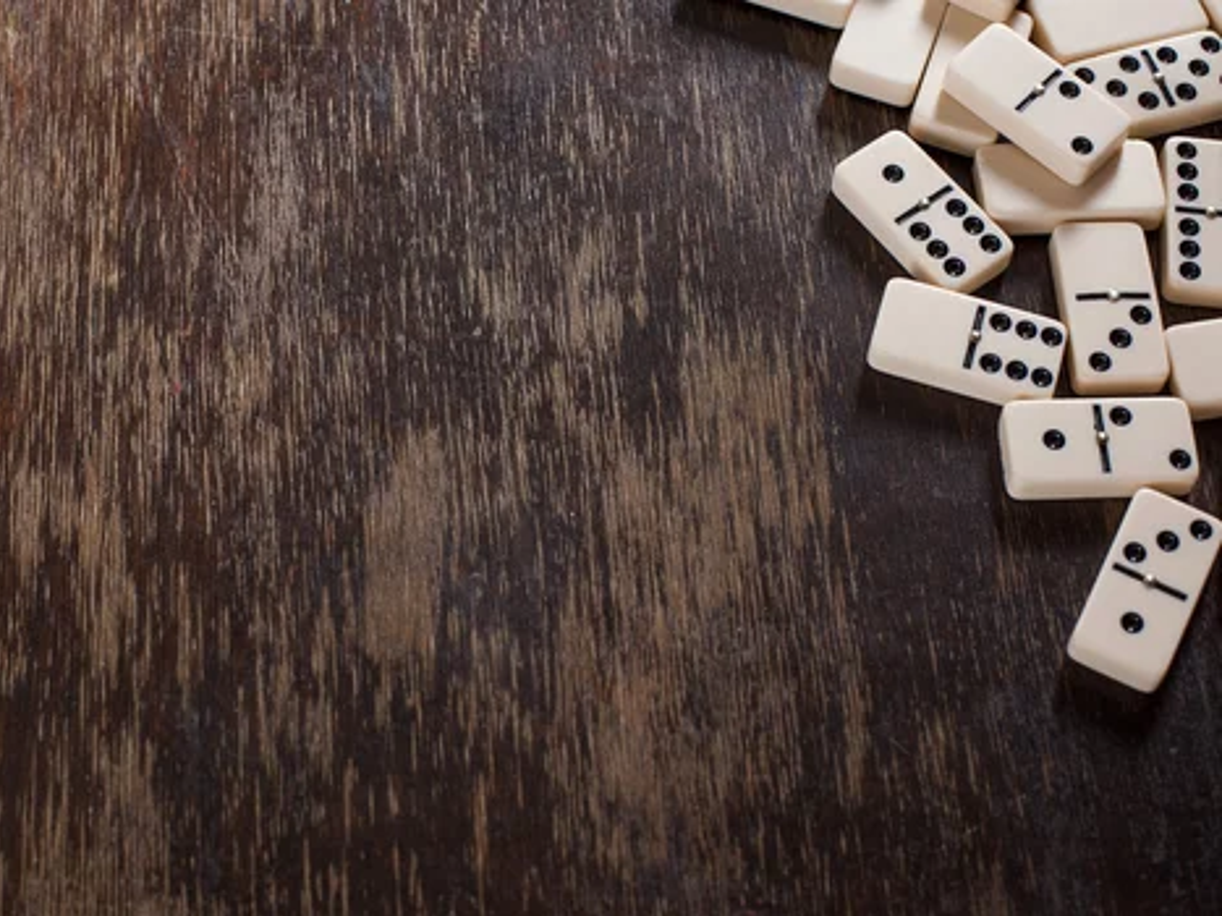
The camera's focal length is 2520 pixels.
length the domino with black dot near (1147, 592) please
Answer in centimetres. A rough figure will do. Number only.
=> 5
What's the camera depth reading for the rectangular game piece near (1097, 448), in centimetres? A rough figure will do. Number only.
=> 63
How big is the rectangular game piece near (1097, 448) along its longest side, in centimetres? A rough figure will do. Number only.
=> 5
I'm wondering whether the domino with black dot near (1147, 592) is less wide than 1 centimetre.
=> No.
